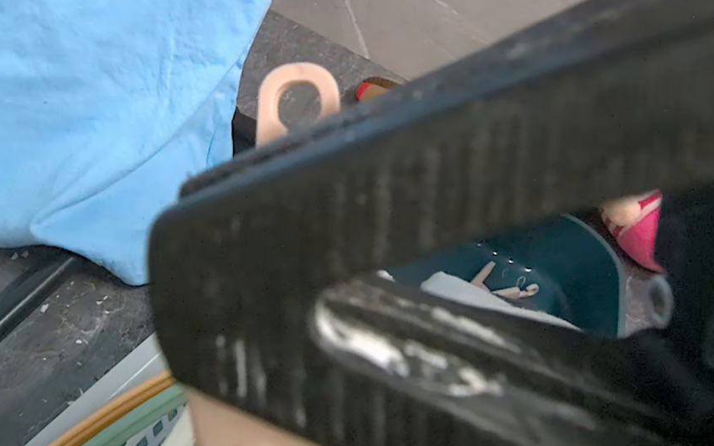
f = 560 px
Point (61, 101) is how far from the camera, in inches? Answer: Seen from the camera, point (61, 101) lies at a depth of 15.4 in.
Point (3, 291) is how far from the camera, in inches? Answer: Seen from the camera, point (3, 291) lies at a depth of 15.3 in.
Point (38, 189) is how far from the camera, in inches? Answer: Seen from the camera, point (38, 189) lies at a depth of 15.7 in.
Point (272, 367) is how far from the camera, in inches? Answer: Seen from the camera, point (272, 367) lies at a depth of 2.0 in.
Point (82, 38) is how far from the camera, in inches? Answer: Seen from the camera, point (82, 38) lies at a depth of 14.7 in.
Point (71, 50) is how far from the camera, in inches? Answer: Seen from the camera, point (71, 50) lies at a depth of 14.8 in.
